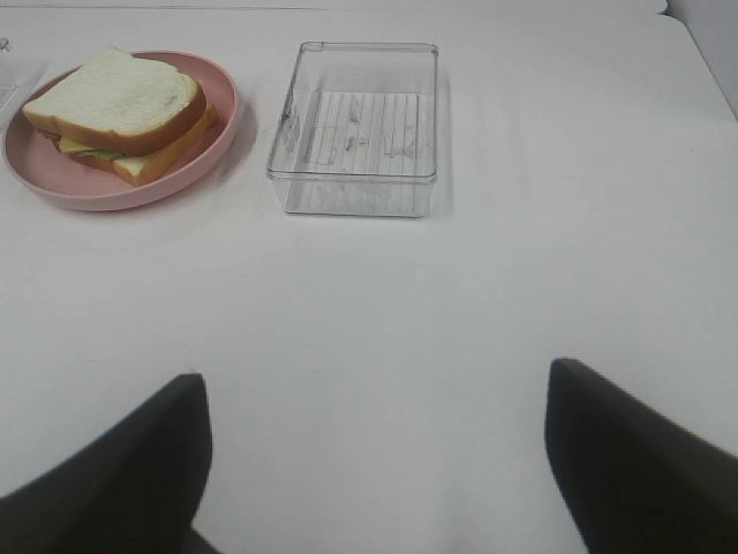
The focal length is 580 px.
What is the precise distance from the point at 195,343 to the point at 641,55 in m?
0.525

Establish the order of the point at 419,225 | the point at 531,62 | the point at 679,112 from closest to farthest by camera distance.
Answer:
the point at 419,225 < the point at 679,112 < the point at 531,62

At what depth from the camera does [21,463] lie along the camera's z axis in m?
0.351

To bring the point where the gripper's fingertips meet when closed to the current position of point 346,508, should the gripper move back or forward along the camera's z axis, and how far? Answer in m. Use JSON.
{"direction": "forward", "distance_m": 0.207}

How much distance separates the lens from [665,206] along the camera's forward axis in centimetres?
47.0

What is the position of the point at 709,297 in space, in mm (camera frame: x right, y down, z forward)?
(240, 29, 411)

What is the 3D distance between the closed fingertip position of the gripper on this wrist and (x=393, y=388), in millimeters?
259

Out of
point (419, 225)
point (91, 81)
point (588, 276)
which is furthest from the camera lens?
point (91, 81)

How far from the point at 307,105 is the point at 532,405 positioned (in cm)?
35.9

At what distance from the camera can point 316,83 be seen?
58.0cm

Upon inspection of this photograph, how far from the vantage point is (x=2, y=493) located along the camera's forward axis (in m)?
0.341

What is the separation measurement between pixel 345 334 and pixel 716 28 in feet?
1.602

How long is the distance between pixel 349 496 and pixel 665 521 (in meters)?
0.278

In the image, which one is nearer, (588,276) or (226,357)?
(226,357)

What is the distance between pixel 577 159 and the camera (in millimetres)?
508

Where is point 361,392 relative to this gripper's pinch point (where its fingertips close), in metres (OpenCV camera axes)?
(-0.006, 0.057, 0.251)

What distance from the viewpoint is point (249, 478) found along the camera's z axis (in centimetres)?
34.0

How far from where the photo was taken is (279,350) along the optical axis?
39.4 centimetres

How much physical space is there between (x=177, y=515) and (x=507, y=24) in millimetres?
658

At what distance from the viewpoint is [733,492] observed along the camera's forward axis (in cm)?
7.2

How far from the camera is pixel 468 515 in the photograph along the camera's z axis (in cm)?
32.3

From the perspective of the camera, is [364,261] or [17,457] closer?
[17,457]

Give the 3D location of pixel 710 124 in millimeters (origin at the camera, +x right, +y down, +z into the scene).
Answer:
(312, -121, 533)

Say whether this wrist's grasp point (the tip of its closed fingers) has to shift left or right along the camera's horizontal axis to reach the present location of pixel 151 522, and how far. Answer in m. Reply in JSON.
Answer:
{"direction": "left", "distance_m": 0.034}

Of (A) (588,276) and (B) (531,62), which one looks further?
(B) (531,62)

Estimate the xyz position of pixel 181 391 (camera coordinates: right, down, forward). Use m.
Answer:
(-0.034, 0.025, 0.105)

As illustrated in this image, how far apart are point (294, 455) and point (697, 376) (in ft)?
0.850
